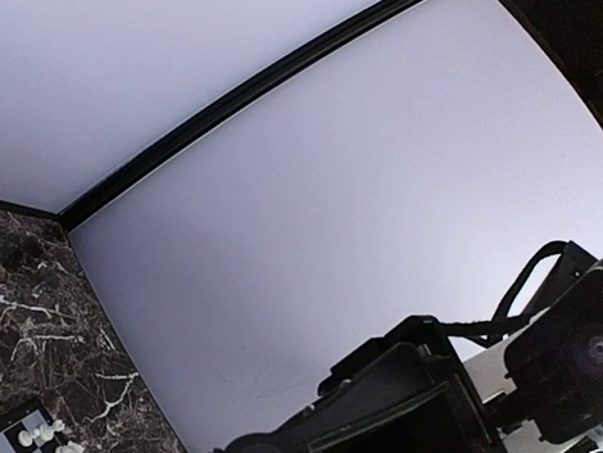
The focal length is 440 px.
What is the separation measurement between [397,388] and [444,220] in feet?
2.072

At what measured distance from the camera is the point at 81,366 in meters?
0.514

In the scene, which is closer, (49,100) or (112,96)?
(49,100)

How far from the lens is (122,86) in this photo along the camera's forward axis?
1.808ft

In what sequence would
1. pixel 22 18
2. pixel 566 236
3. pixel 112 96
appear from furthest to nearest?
pixel 566 236 → pixel 112 96 → pixel 22 18

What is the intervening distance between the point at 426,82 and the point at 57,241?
69.7cm

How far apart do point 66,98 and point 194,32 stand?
0.633 ft

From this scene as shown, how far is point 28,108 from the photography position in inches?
18.01

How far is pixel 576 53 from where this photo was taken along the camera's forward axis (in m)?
2.284

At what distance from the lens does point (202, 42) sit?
579 millimetres

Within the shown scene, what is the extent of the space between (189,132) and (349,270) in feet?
1.203

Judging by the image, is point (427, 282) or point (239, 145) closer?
point (427, 282)

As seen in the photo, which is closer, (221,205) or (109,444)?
(109,444)

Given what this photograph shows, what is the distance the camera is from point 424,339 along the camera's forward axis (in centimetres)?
16.4

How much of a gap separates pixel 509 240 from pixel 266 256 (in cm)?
42.3

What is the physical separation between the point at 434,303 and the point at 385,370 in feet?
1.999

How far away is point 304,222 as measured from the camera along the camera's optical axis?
2.431 feet

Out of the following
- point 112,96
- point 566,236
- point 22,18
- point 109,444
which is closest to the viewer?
point 22,18

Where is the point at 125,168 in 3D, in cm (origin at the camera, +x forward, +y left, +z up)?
(75.0, 31.8, 10.7)

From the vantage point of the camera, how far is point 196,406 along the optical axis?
0.714 m

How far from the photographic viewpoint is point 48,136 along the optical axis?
53.1 cm

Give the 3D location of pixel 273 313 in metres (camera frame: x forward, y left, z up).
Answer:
(0.726, 0.045, -0.145)

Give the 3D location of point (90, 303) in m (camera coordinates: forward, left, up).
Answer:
(0.637, 0.334, -0.122)
